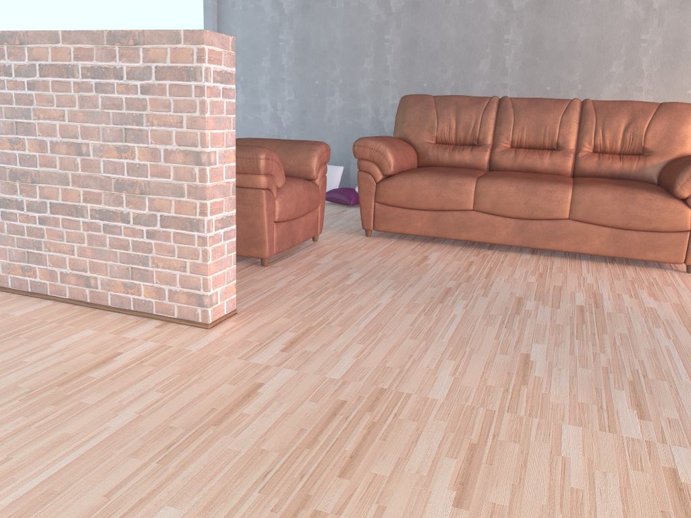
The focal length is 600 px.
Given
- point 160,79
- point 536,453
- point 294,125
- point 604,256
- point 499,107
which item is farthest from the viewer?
point 294,125

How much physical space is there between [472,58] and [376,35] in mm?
891

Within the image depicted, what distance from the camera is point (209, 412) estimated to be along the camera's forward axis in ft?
5.35

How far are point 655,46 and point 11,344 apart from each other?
15.9ft

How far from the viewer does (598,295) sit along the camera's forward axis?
2880 mm

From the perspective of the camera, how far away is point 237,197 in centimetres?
303

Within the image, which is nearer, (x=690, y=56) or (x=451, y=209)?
(x=451, y=209)

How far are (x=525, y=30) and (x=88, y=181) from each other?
3.99m

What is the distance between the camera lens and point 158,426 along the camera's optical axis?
155 centimetres

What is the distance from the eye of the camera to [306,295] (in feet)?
8.85

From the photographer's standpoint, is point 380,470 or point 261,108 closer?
point 380,470

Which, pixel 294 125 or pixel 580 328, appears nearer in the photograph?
pixel 580 328

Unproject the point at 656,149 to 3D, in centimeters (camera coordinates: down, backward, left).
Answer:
(-71, -390, -203)

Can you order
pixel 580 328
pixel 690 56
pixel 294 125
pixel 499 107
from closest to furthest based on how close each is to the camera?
pixel 580 328, pixel 499 107, pixel 690 56, pixel 294 125

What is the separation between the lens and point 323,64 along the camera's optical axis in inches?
222

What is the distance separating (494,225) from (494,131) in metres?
0.92

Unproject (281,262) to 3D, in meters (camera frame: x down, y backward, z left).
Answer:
(0.02, -3.26, 0.35)

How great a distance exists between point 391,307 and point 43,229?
1.47 m

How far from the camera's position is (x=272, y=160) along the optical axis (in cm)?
300

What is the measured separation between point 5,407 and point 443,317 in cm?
159

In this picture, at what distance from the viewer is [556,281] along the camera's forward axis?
310 cm

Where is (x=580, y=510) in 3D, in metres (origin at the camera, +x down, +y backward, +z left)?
(0.54, -1.28, -0.50)

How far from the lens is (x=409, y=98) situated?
4.52 m
